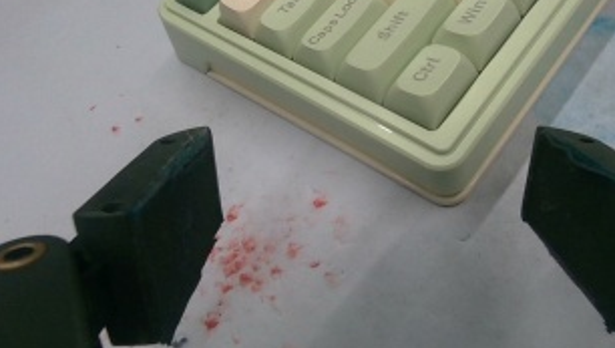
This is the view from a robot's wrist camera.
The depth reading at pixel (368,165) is fourteen centimetres.
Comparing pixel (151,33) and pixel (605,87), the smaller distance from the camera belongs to pixel (605,87).
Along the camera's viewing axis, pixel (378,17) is fourteen centimetres out.
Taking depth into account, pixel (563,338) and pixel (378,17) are eleven centimetres apart.
